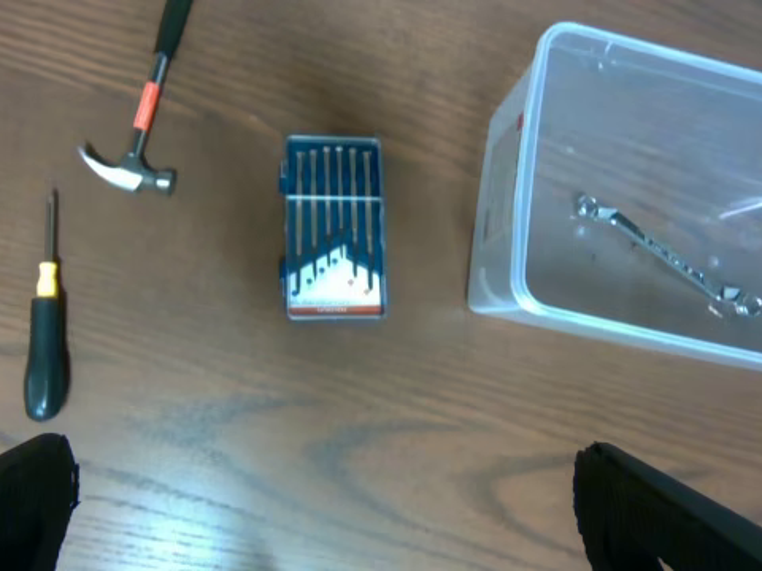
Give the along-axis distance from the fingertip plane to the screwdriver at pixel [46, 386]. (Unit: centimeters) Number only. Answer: 18.6
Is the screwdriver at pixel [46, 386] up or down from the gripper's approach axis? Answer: down
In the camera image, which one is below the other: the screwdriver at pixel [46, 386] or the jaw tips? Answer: the jaw tips
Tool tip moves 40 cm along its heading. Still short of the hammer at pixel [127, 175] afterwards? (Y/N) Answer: N
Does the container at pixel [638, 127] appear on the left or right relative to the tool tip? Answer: right
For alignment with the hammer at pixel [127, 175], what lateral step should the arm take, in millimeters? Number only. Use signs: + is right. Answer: -137
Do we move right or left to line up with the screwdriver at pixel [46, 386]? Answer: left
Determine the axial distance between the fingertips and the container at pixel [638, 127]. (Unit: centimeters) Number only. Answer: 36.8
